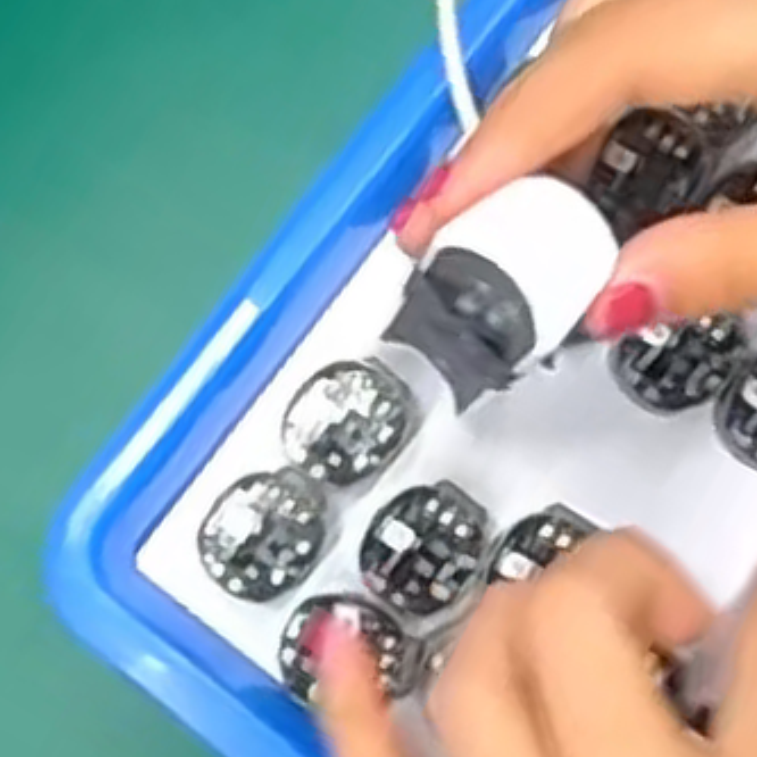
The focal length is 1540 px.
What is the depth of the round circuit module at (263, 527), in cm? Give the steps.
Edges: (262, 472), (262, 602)
Actual size ≈ 2.8 cm
Size in the image = 602 - 472 = 130 px
Depth = focal length · actual size / size in the image = 1540 · 2.8 / 130 = 33.2 cm
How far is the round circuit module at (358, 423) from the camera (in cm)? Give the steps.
Edges: (391, 370), (306, 469)
Actual size ≈ 2.8 cm
Size in the image = √((391 - 306)² + (469 - 370)²) = 130 px
Depth = focal length · actual size / size in the image = 1540 · 2.8 / 130 = 33.2 cm
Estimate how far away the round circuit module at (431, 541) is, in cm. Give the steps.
Edges: (423, 485), (423, 617)
Actual size ≈ 2.8 cm
Size in the image = 617 - 485 = 132 px
Depth = focal length · actual size / size in the image = 1540 · 2.8 / 132 = 32.7 cm
